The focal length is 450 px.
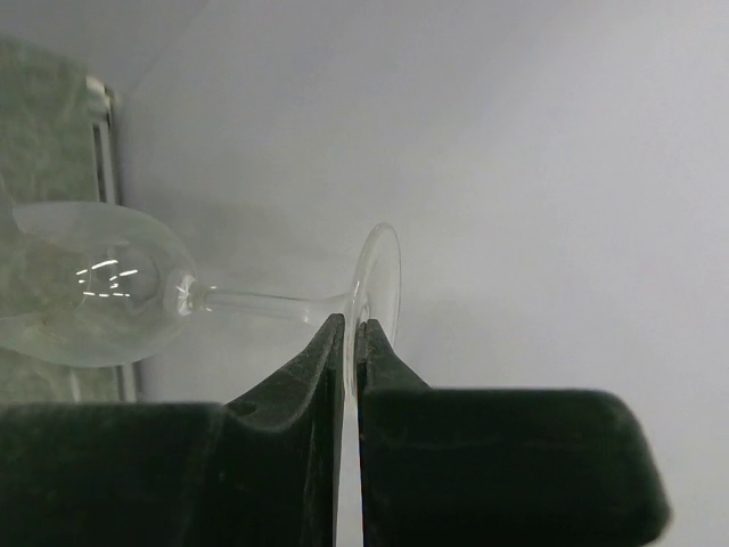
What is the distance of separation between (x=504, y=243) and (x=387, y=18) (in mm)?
202

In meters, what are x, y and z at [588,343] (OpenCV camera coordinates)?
(0.124, 0.042, 0.256)

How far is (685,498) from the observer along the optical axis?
0.736 feet

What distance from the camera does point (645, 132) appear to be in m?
0.241

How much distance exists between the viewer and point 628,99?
9.69 inches

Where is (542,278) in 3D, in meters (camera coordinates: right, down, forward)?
(0.103, 0.005, 0.271)

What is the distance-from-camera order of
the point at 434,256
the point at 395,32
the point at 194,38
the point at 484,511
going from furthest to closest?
the point at 194,38 > the point at 395,32 > the point at 434,256 > the point at 484,511

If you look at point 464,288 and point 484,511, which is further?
point 464,288

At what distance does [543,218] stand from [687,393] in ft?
0.391

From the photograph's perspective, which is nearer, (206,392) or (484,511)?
(484,511)

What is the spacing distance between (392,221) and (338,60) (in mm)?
152

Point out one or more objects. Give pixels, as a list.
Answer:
- wine glass (101, 290)

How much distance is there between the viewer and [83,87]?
0.565m

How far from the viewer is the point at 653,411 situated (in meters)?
0.234

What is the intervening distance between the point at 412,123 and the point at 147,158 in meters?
0.395

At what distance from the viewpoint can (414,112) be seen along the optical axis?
1.076 feet

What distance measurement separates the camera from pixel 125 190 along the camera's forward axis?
58.6cm

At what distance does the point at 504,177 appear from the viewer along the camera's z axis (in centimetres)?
28.5
